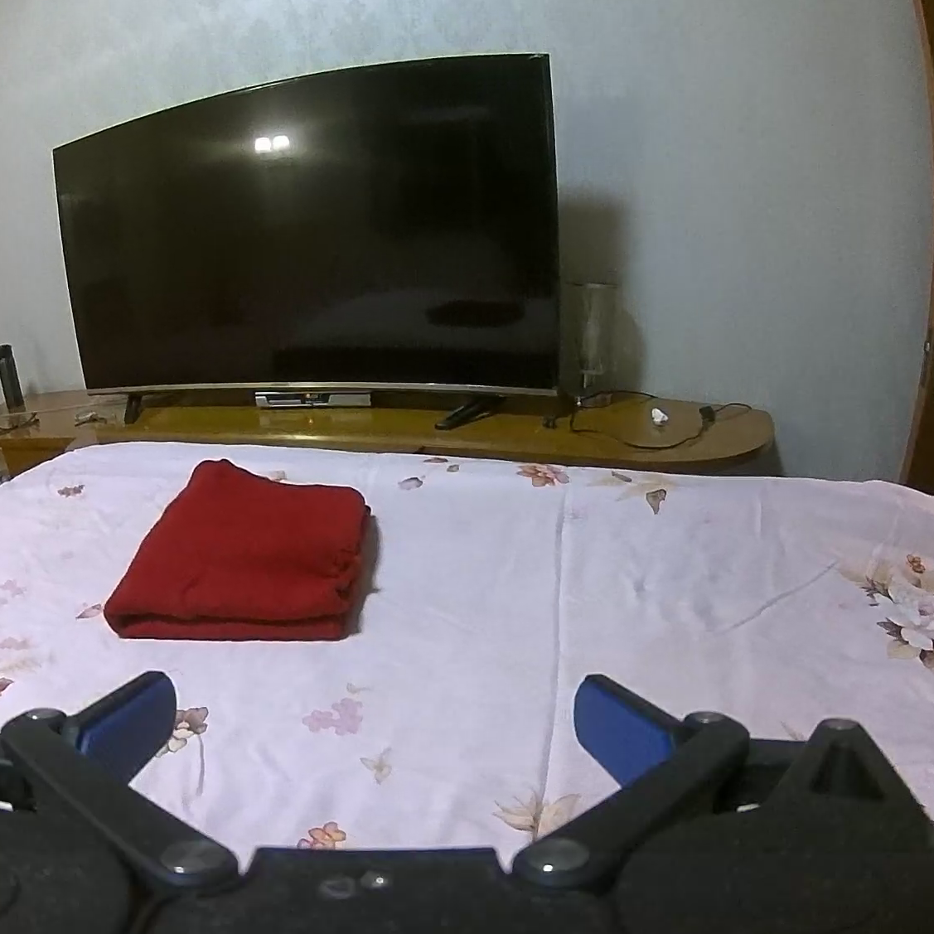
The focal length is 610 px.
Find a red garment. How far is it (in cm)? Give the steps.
Location: (249, 556)
Edges: (139, 548), (371, 554)
Size in pixels = √((371 - 139)² + (554 - 548)²) = 232 px
Actual size ≈ 22.5 cm
Distance = focal length · actual size / size in pixels = 610 · 22.5 / 232 = 59.2 cm
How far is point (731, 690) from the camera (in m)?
0.383
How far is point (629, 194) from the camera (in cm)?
114.3
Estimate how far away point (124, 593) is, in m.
0.484
